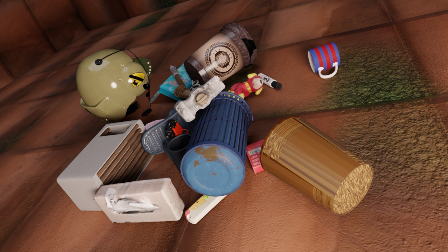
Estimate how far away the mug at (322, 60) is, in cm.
97.5
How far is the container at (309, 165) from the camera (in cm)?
59.4
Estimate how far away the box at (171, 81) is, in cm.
124.4
